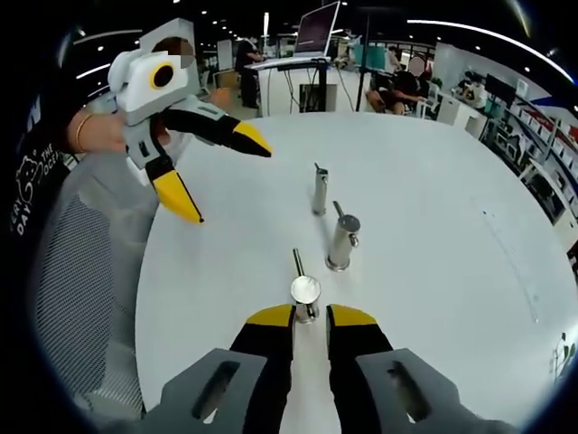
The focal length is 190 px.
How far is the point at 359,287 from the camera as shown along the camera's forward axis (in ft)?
0.595

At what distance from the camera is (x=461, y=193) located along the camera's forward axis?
0.930 feet

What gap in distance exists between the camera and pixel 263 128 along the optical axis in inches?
17.25

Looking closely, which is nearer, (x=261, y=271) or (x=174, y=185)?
(x=174, y=185)

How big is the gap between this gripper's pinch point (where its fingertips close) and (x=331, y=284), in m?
0.065

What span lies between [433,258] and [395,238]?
2.34 inches

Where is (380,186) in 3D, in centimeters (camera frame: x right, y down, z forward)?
(12.7, -5.5, 28.6)

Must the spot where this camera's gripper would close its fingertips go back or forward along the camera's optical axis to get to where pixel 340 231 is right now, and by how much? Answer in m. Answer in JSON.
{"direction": "forward", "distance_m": 0.030}

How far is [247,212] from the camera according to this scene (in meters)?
0.250

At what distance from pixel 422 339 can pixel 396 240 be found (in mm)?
124

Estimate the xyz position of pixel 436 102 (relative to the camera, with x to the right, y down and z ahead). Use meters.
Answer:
(2.341, -2.049, 2.218)

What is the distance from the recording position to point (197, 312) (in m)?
0.161

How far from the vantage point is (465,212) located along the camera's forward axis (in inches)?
9.84

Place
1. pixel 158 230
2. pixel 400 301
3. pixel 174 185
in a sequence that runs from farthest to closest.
1. pixel 158 230
2. pixel 400 301
3. pixel 174 185

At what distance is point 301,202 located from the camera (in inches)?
10.29

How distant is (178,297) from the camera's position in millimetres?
168

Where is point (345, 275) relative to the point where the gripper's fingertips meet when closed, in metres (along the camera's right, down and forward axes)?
(0.042, -0.005, 0.066)

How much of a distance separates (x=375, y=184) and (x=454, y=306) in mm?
216

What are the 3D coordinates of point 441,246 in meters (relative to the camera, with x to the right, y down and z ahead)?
(0.190, 0.034, 0.209)

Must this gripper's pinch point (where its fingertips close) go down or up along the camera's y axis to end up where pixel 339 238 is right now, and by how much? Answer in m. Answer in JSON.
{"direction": "up", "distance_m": 0.047}

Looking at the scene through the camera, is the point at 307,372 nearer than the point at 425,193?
Yes

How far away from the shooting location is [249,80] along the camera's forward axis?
254.2 centimetres

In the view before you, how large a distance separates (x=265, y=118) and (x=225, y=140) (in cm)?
37.5

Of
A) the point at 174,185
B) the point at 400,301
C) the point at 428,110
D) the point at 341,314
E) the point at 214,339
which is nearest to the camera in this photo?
the point at 341,314

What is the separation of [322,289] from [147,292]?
21.1cm

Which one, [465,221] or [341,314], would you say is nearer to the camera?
[341,314]

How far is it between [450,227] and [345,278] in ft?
0.634
